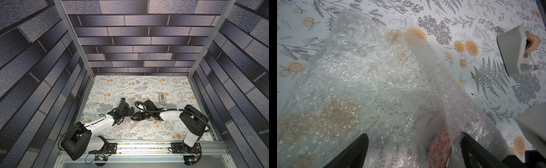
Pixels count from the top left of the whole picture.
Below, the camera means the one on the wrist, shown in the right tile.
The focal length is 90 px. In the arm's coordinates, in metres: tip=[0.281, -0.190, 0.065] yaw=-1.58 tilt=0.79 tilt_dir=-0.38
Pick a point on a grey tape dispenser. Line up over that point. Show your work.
Grey tape dispenser: pixel (515, 51)
Spot straight below the gripper: (401, 128)
Error right in the image ≈ 0.280 m
Error up in the image ≈ 0.160 m
Image right, in the arm's axes = (cos(yaw), sin(yaw)) = (cos(-1.58), sin(-1.58)) = (-0.009, -1.000)
Image up, in the arm's axes = (-sin(yaw), cos(yaw)) = (1.000, -0.009)
Move = error right × image right + error up × image up = 0.280 × (-0.009, -1.000) + 0.160 × (1.000, -0.009) = (0.157, -0.281) m
New position = tip + move = (0.281, -0.190) + (0.157, -0.281) = (0.438, -0.471) m
Distance to move = √(0.157² + (-0.281)²) = 0.322 m
Already lined up (within 0.02 m)? 0.322 ≥ 0.02, so no
